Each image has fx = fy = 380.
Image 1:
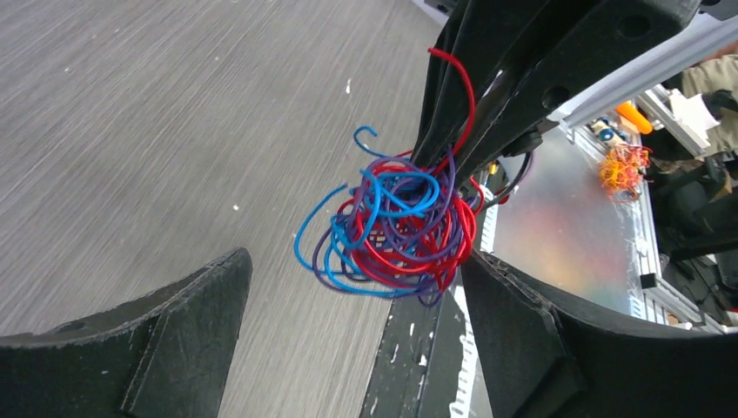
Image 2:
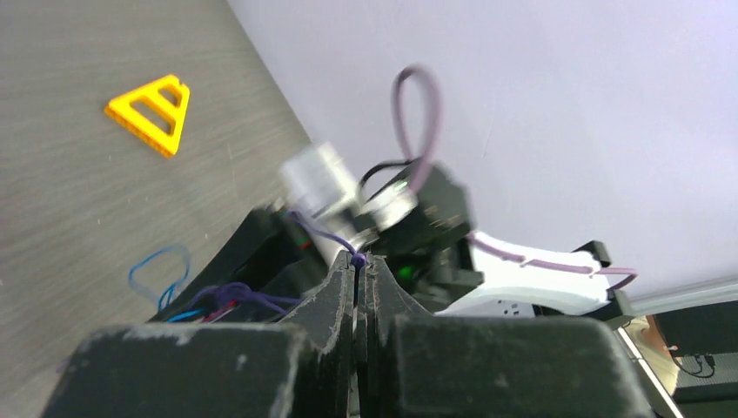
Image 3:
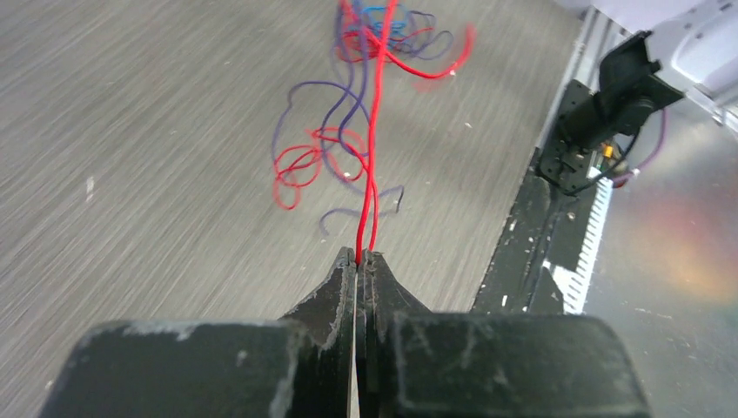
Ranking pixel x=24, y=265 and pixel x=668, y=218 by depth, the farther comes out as pixel x=668, y=218.
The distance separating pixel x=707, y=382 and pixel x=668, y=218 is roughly 0.218 m.
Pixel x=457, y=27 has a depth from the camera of 0.552 m.
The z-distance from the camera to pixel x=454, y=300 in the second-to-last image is 0.343 m.
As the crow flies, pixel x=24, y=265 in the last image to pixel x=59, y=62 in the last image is 0.201 m.
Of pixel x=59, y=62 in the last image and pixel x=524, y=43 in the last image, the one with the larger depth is pixel x=524, y=43 in the last image.
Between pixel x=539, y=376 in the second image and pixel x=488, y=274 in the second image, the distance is 0.349 m.
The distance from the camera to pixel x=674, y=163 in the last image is 0.592 m.
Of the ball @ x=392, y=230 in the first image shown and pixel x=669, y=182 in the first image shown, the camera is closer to the ball @ x=392, y=230 in the first image shown.
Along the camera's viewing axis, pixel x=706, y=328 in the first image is 0.739 m out.
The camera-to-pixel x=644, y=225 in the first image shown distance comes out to 0.822 m.
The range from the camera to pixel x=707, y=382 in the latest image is 0.461 m.
